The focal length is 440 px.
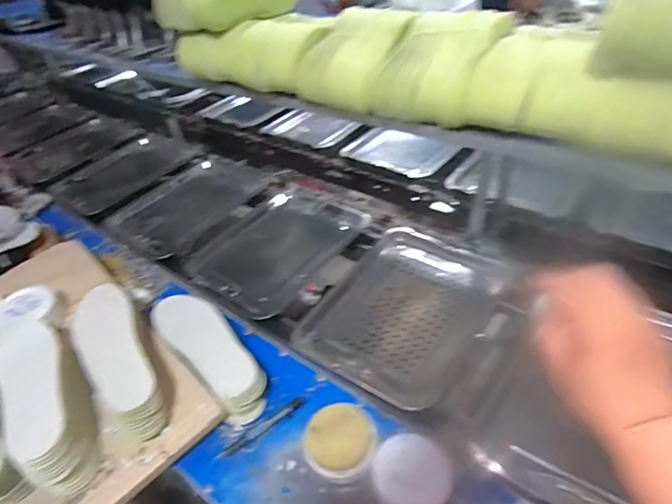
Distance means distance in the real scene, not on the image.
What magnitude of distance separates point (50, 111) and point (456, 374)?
1.827m

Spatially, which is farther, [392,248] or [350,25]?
[392,248]

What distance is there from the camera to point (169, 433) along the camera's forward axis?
65.9cm

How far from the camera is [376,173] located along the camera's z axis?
3.587ft

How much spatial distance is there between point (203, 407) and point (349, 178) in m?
0.721

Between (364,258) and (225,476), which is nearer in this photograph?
(225,476)

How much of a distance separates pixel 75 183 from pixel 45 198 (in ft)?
0.304

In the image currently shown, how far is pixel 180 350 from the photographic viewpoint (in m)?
0.775

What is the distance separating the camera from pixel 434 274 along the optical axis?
0.846m

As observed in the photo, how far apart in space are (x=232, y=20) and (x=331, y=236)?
1.462ft

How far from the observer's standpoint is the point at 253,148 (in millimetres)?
1384

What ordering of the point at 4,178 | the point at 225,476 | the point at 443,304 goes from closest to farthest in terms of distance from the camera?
the point at 225,476, the point at 443,304, the point at 4,178

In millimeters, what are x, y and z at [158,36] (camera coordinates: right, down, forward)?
(-402, -487, 1002)

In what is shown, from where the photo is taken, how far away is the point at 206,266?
0.926m

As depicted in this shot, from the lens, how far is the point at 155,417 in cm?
62.0

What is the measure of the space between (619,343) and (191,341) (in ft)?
2.181

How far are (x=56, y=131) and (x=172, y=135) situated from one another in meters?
0.566

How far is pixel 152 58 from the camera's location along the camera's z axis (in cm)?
101.2

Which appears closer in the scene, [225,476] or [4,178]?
[225,476]

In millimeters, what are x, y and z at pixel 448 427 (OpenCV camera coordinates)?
(165, 256, 651)

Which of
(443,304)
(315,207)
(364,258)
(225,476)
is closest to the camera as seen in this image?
(225,476)

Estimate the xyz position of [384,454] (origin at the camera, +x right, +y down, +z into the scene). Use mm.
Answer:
(68, 284, 624)

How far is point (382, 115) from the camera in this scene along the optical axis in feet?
1.911
